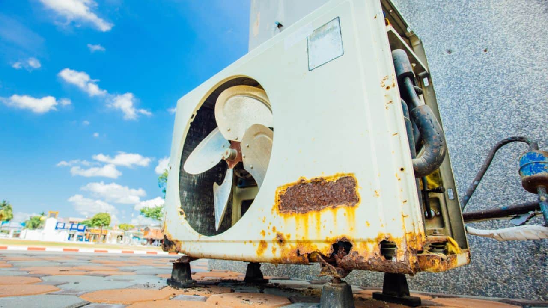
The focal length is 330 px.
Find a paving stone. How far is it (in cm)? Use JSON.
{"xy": [125, 295], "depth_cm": 68.9}
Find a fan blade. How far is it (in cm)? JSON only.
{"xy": [257, 150], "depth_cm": 84.4}
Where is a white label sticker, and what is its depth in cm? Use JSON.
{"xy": [325, 44], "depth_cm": 64.8}
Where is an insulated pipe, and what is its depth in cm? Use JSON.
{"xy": [420, 118], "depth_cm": 62.3}
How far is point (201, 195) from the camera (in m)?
1.01
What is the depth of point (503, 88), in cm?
94.0
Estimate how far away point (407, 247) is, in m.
0.48
